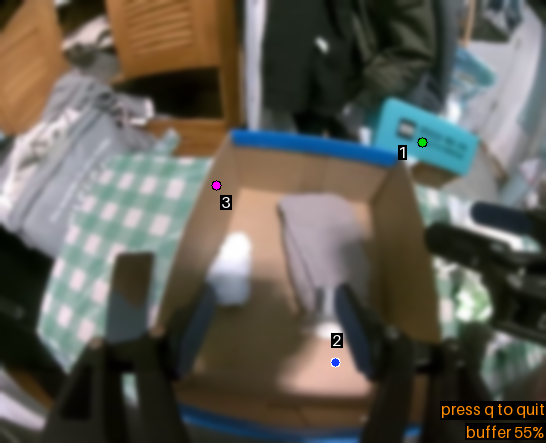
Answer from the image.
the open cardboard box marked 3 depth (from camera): 10 in
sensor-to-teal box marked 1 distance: 18 in
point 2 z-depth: 8 in
